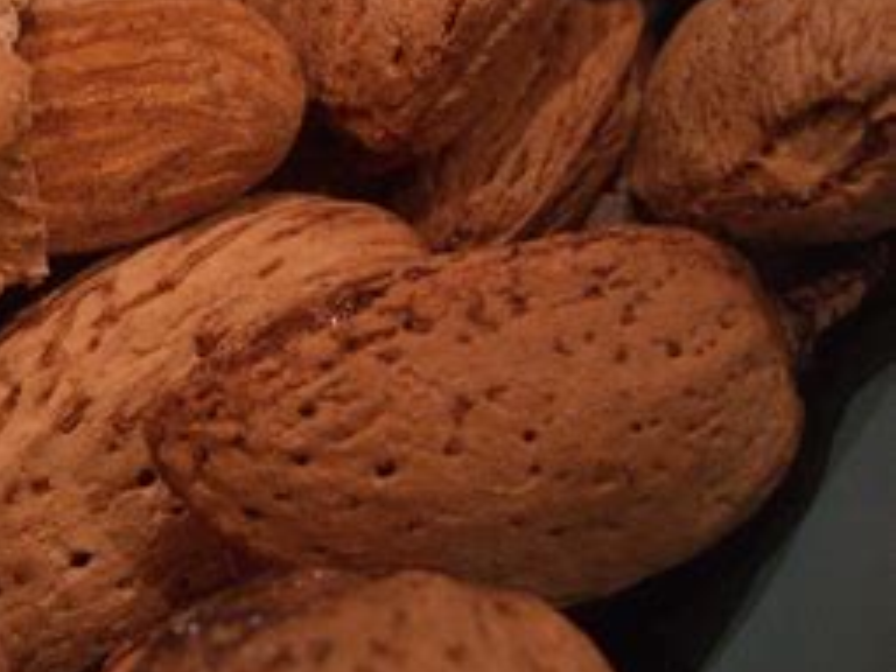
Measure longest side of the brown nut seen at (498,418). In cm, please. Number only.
3.3

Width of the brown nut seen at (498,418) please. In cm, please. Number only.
1.7

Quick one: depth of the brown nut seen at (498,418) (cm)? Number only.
15.4

